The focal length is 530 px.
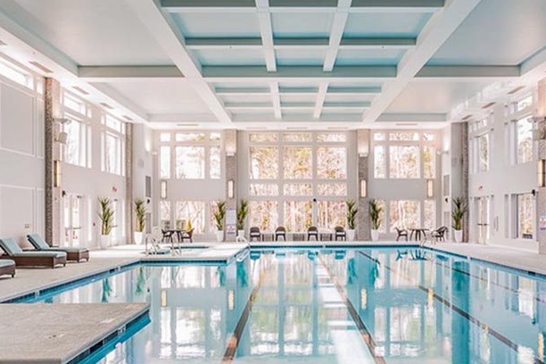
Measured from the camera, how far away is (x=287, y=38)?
37.1 feet

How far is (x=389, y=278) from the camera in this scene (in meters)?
10.2

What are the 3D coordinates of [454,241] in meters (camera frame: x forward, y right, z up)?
(19.80, 6.92, -2.26)

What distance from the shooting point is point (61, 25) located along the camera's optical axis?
10.7 meters

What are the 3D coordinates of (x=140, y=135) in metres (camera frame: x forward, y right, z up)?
(20.77, -5.06, 1.78)

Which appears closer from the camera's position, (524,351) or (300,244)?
(524,351)

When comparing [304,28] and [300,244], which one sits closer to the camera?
[304,28]

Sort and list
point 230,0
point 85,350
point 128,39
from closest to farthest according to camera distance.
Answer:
point 85,350 < point 230,0 < point 128,39

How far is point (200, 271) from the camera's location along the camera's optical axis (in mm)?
11576

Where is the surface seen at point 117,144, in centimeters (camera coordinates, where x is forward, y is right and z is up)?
(1965, -561, 133)

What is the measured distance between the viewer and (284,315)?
22.0 feet

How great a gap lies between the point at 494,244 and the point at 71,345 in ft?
51.8

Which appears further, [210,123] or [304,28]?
[210,123]

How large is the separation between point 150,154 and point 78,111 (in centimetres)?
552

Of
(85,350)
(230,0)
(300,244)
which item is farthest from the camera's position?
(300,244)

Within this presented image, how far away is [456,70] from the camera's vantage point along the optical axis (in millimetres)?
13031

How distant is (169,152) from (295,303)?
15720 millimetres

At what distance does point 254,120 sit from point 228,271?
9254 millimetres

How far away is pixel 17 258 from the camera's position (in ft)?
37.0

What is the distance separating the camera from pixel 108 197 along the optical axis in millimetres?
18370

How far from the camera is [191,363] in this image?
183 inches

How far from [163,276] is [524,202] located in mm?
11018

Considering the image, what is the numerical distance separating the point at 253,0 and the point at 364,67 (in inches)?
189
